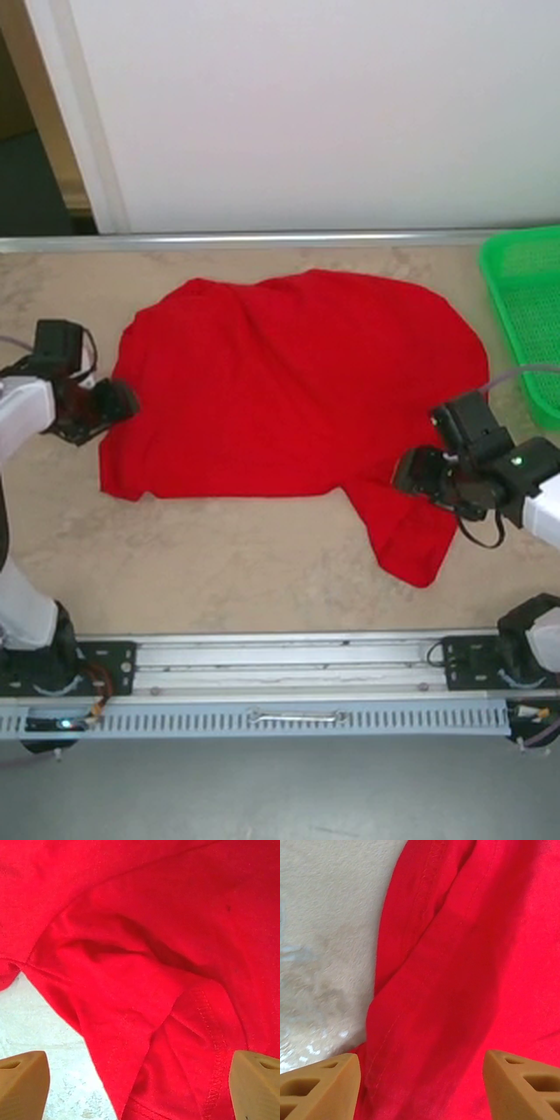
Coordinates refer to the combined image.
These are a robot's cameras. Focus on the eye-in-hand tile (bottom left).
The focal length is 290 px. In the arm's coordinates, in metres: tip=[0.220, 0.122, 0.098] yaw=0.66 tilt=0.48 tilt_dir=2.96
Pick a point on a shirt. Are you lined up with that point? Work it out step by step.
Shirt: pixel (124, 872)
Going straight down, the gripper lands at: (185, 1004)
Gap right in the picture ≈ -0.035 m
Gap up in the picture ≈ 0.074 m
Picture right, in the arm's axes = (cos(yaw), sin(yaw)) = (cos(0.66), sin(0.66)) = (0.790, 0.613)
Picture up, in the arm's axes = (-sin(yaw), cos(yaw)) = (-0.613, 0.790)
Move = gap right × picture right + gap up × picture up = -0.035 × (0.790, 0.613) + 0.074 × (-0.613, 0.790) = (-0.073, 0.037) m
Goal = tip + move = (0.220, 0.122) + (-0.073, 0.037) = (0.147, 0.159) m
Length of the move = √((-0.073)² + 0.037²) = 0.082 m
Lined up (within 0.02 m)? 0.082 ≥ 0.02, so no
